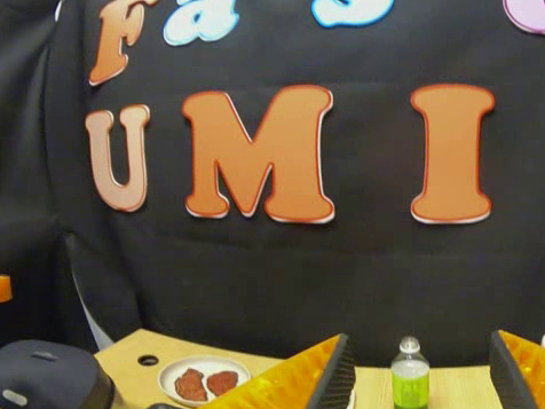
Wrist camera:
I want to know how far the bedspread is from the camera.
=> not in the image
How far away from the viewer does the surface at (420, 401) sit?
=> about 483 mm
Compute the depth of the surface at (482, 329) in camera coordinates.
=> about 667 mm
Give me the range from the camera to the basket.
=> basket not found
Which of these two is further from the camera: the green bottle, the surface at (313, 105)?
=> the surface at (313, 105)
